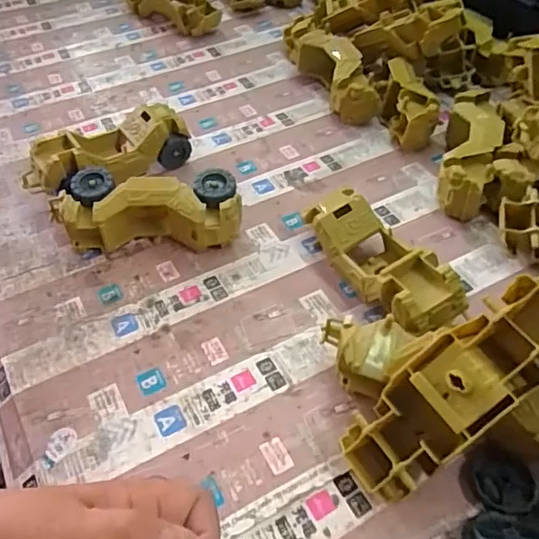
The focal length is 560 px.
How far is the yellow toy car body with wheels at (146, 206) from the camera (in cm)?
51.7
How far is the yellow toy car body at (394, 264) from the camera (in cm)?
46.3
